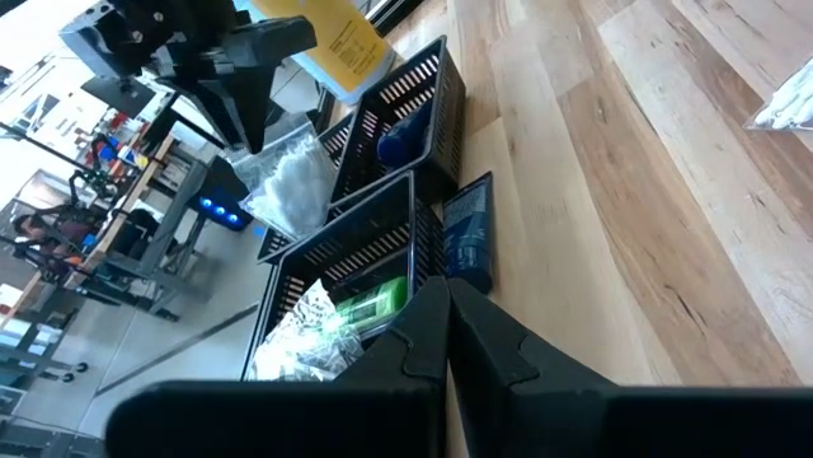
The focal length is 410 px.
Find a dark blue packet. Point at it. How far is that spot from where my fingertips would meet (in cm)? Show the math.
Where the fingertips would meet: at (447, 304), depth ≈ 11.0 cm
Dark blue packet: at (470, 208), depth ≈ 28.4 cm
Forward = object depth - fingertip depth = 28.4 - 11.0 = 17.4 cm
Right of the fingertips ≈ 3.2 cm
Down from the fingertips ≈ -3.6 cm
Straight-line distance = √(forward² + right² + down²) = √(17.4² + 3.2² + (-3.6)²) = 18.1 cm
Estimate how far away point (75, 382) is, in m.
4.42
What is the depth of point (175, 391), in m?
0.03
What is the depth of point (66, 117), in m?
3.92
